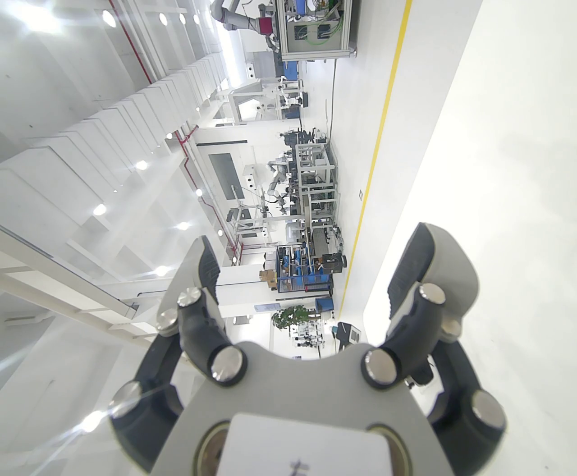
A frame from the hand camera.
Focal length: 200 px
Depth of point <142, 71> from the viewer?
224.0 cm.
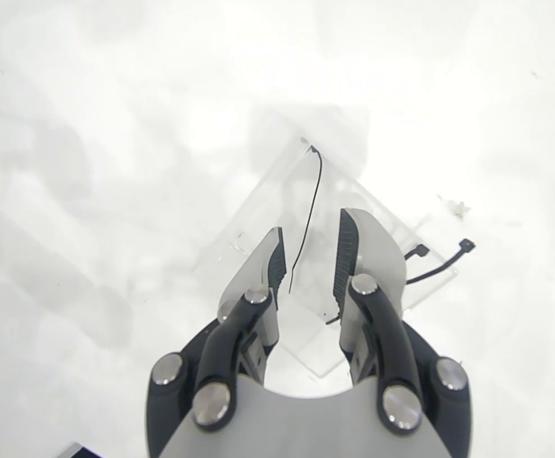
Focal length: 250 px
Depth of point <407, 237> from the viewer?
13.7 cm.
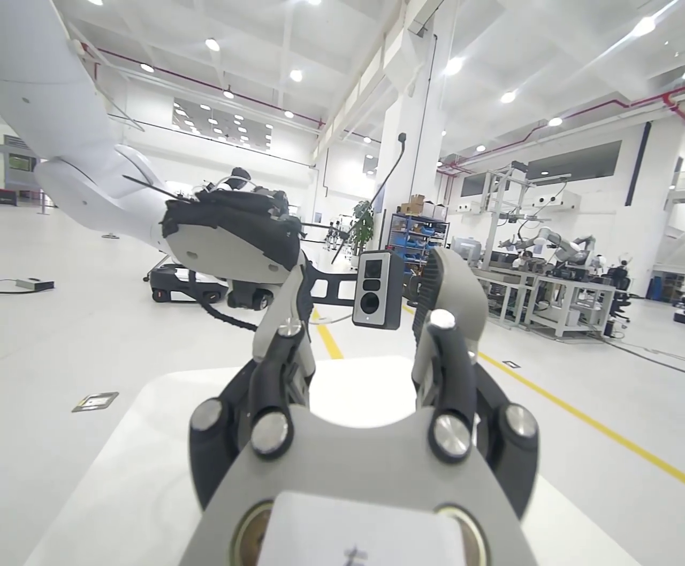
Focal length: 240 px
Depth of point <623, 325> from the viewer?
368.0 cm.
